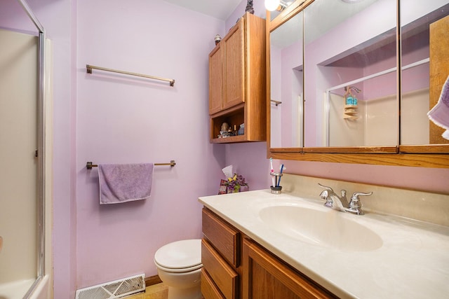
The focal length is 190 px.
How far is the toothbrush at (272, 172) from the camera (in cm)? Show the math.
Opposite edges: (270, 157), (274, 186)
Physical size across the line of sight ≈ 18.6 cm
Size in the image = √((274 - 270)² + (186 - 157)²) = 29 px
Distance = focal length · physical size / size in the image = 190 · 18.6 / 29 = 121.9 cm
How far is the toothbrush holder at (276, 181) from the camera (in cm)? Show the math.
Opposite edges: (276, 172), (276, 194)
Physical size across the line of sight ≈ 13.3 cm
Size in the image = 194 - 172 = 22 px
Distance = focal length · physical size / size in the image = 190 · 13.3 / 22 = 114.9 cm
